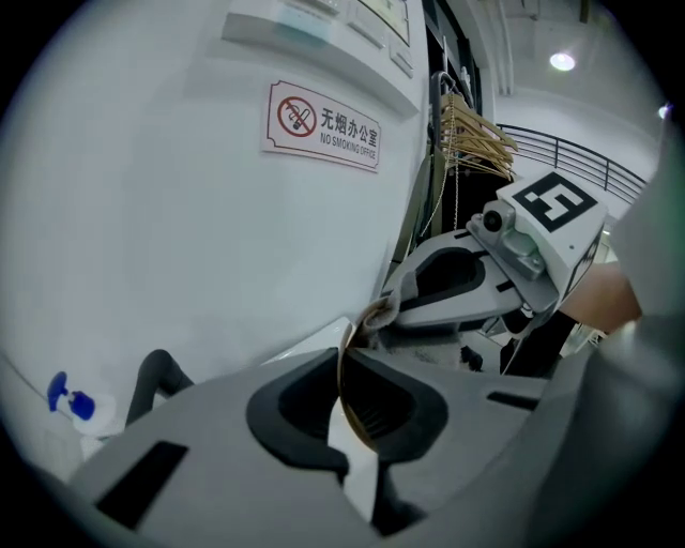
Give a pixel on any cloth, and its distance along the optical axis in inches. Write skip for anything that's not in the picture.
=> [381, 315], 4 inches
